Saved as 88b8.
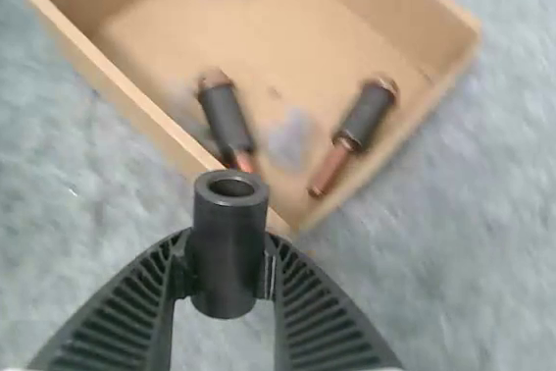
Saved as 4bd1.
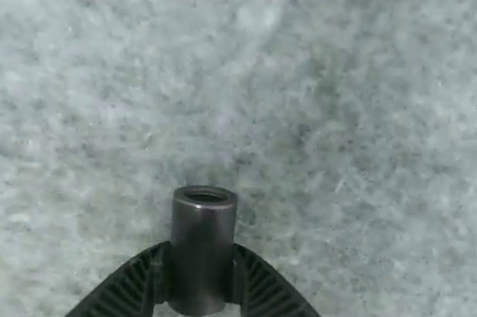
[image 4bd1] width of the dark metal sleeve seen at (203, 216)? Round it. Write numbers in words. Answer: two centimetres
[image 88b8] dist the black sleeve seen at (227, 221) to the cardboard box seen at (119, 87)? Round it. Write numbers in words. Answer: eleven centimetres
